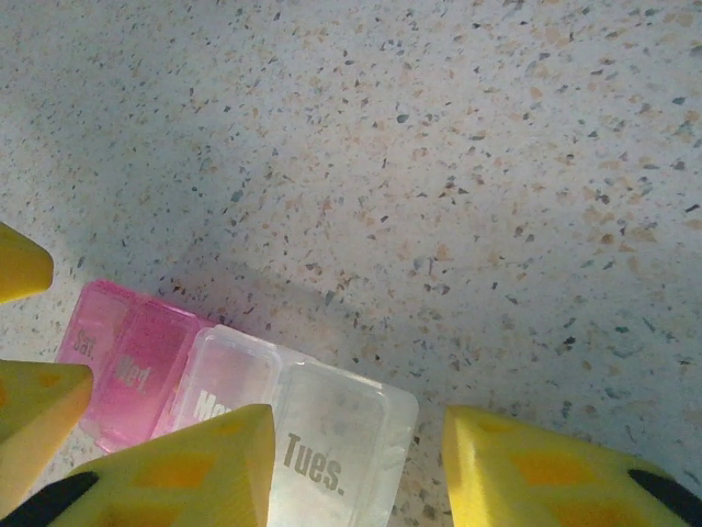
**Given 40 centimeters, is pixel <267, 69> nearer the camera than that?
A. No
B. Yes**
B

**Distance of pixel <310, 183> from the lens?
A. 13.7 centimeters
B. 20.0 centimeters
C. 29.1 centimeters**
A

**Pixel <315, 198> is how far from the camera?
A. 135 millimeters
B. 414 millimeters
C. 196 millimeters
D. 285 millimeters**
A

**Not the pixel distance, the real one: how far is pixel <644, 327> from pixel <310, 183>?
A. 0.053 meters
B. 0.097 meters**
B

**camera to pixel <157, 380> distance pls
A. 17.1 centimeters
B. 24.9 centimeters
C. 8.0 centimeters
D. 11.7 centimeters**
D

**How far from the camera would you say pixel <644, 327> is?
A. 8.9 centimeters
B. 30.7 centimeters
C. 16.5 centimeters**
A

